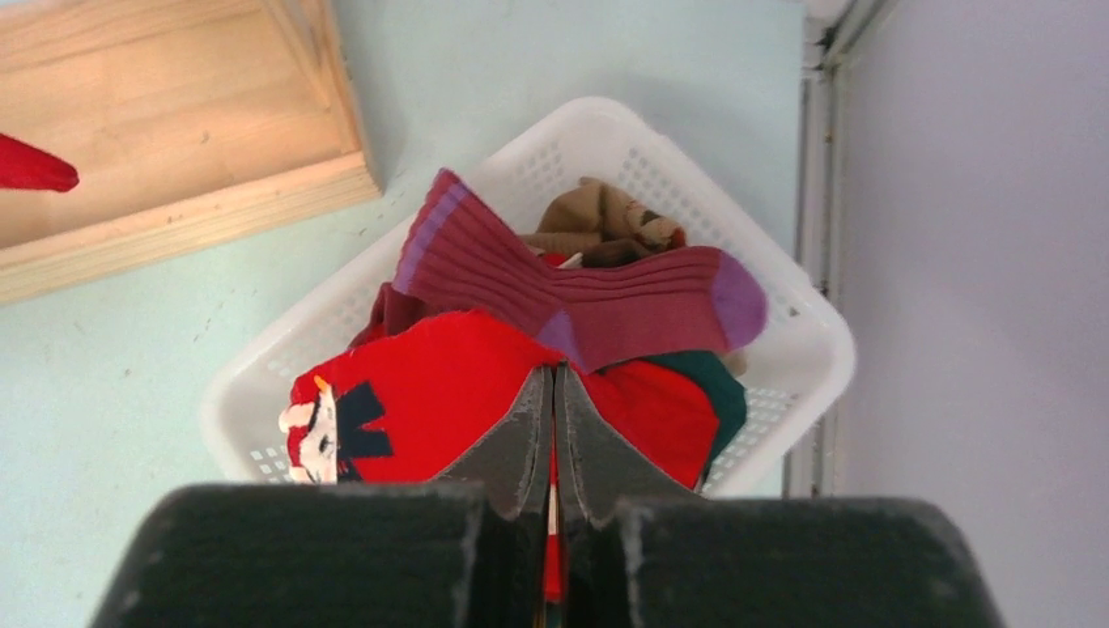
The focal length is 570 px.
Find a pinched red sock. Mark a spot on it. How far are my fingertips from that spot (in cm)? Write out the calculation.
Where the fingertips would meet: at (553, 378), depth ≈ 14.9 cm
Pinched red sock: at (679, 301), depth ≈ 38.1 cm
Forward = object depth - fingertip depth = 38.1 - 14.9 = 23.2 cm
Right of the fingertips ≈ 8.2 cm
Down from the fingertips ≈ -2.5 cm
Distance = √(forward² + right² + down²) = √(23.2² + 8.2² + (-2.5)²) = 24.7 cm
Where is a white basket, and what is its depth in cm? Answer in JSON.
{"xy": [590, 140], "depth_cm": 40.8}
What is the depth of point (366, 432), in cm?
21.2
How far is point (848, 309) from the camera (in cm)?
50.5
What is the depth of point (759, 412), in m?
0.38
